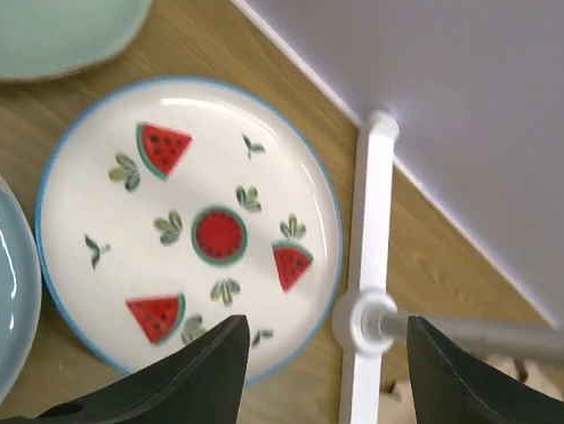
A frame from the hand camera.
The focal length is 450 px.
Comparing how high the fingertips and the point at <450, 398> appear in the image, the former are higher.
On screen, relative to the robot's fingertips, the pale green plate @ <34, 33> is higher.
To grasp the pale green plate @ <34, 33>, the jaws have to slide left.
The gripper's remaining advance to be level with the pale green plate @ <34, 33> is 0.178 m.
